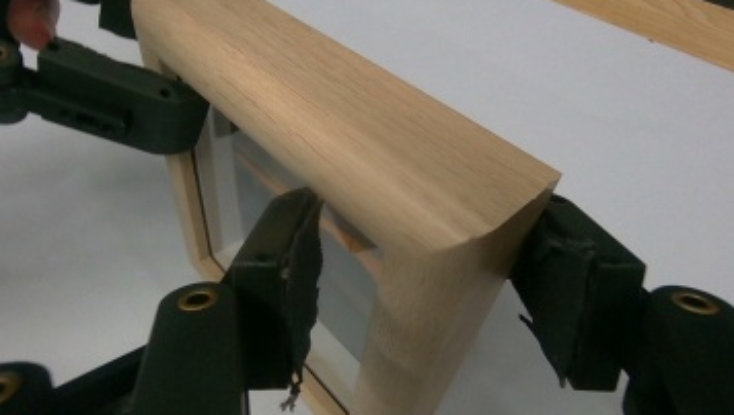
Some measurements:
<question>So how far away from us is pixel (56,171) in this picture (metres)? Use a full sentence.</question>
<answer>Relative to the camera, pixel (56,171) sits at a depth of 0.257 m.</answer>
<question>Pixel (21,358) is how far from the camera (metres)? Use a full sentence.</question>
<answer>From the viewpoint of this photo, pixel (21,358) is 0.197 m away.</answer>
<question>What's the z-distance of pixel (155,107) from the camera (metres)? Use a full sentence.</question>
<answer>The distance between the lens and pixel (155,107) is 0.099 m.</answer>
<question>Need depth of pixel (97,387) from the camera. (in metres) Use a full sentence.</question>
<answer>Pixel (97,387) lies at roughly 0.064 m from the camera.</answer>
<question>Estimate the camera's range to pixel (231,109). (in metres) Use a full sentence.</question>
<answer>The image puts pixel (231,109) at a depth of 0.088 m.</answer>
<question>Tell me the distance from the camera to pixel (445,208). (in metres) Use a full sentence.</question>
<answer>By my estimate, pixel (445,208) is 0.066 m from the camera.</answer>
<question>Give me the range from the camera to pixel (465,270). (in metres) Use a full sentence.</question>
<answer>The camera sees pixel (465,270) at a depth of 0.068 m.</answer>
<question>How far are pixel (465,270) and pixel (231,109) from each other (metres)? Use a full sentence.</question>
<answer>Measured in 3D, the distance from pixel (465,270) to pixel (231,109) is 0.055 m.</answer>
